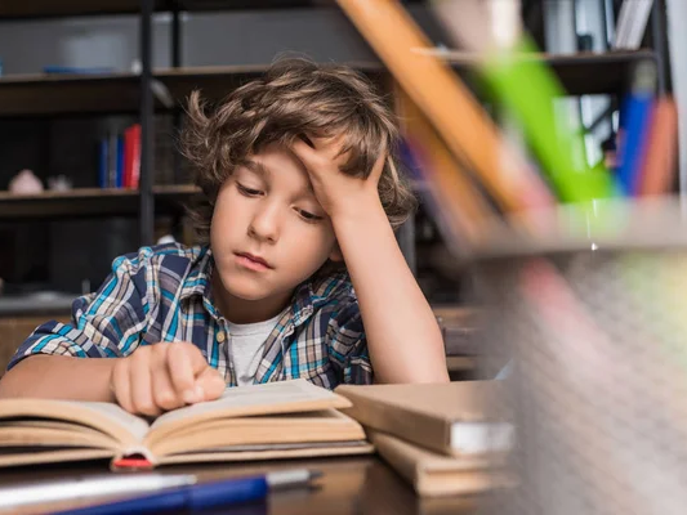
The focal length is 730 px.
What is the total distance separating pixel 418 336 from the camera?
80cm

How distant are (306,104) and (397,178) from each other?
26cm

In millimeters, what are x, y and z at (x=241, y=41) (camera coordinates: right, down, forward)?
(-541, -1148, 3906)

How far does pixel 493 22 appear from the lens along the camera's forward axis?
20 centimetres

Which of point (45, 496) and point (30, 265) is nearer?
point (45, 496)

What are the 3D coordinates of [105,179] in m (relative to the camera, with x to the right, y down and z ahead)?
(-0.87, -0.28, 2.69)

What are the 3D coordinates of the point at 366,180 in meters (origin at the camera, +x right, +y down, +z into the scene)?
(0.03, -0.09, 0.90)

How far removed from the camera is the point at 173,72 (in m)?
2.46

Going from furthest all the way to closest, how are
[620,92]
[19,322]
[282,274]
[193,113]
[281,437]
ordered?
[620,92]
[19,322]
[193,113]
[282,274]
[281,437]

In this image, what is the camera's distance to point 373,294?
2.73 ft

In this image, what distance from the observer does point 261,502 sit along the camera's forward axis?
12.6 inches

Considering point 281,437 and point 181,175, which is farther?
point 181,175

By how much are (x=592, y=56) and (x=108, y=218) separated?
1.97 metres

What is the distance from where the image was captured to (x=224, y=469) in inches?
15.3

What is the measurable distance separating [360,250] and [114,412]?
17.5 inches

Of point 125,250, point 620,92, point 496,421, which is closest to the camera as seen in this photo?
point 496,421

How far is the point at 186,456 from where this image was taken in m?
0.40

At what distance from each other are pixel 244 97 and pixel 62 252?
2.20 m

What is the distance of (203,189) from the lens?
1211 mm

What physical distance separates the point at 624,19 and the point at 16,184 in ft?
7.63

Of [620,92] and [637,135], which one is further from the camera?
[620,92]

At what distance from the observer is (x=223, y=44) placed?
389 cm

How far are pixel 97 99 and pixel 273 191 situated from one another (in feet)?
6.90
